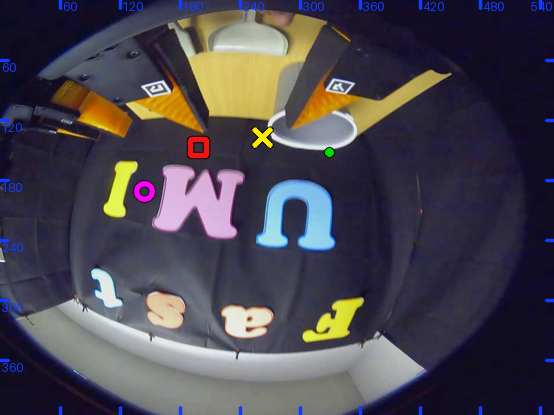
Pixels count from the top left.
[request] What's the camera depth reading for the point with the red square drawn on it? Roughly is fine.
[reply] Approximately 49cm
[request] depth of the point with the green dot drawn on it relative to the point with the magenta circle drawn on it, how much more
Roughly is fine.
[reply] Approximately 12cm
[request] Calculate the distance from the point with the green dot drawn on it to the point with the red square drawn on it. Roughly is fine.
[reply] Approximately 42cm
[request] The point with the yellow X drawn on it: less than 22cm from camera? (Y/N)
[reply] N
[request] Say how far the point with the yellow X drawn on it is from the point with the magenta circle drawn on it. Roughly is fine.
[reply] Approximately 41cm
